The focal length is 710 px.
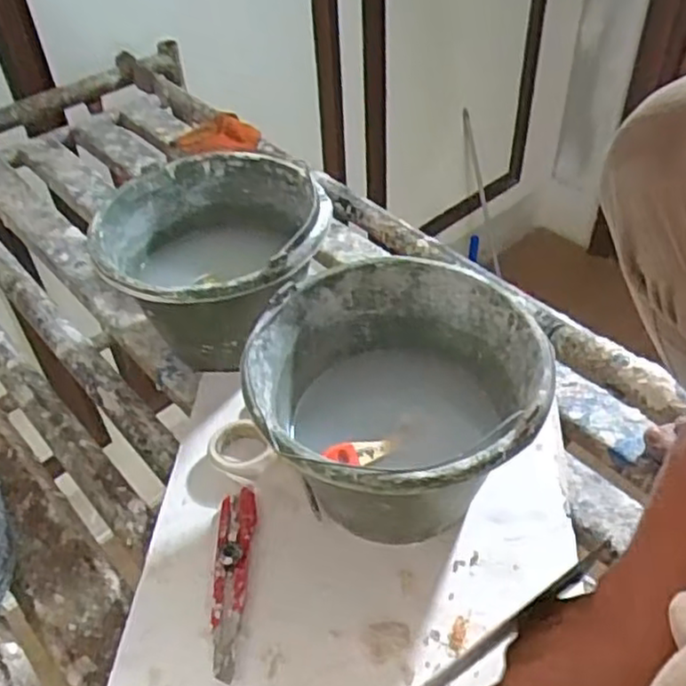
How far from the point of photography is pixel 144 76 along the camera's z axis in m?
1.282

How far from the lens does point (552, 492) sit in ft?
2.234

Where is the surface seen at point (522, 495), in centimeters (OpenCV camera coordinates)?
(17.1, 14.5, 67.8)

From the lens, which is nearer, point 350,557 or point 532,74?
point 350,557

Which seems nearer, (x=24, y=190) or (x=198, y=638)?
(x=198, y=638)

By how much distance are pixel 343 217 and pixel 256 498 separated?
49.3cm

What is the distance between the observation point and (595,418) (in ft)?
2.445

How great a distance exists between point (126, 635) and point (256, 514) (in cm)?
14.6

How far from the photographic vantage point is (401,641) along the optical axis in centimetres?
57.8

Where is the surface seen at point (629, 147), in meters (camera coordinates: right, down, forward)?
(0.176, -0.120, 0.438)

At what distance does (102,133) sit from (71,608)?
2.573 ft

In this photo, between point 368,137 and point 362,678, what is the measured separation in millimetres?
2082

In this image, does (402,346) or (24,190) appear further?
(24,190)

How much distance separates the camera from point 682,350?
0.476 m

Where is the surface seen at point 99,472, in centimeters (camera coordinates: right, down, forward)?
(-24.8, 13.2, 72.7)

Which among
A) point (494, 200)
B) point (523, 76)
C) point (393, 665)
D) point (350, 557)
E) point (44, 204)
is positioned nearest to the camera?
point (393, 665)

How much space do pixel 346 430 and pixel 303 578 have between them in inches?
6.86

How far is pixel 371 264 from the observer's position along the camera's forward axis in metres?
0.661

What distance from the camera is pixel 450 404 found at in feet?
2.462

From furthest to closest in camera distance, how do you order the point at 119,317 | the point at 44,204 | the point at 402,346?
the point at 44,204, the point at 119,317, the point at 402,346

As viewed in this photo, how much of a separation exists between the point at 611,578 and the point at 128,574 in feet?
1.423

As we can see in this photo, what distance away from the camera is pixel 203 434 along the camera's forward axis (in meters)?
0.722

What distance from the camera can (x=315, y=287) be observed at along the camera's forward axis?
0.651 m
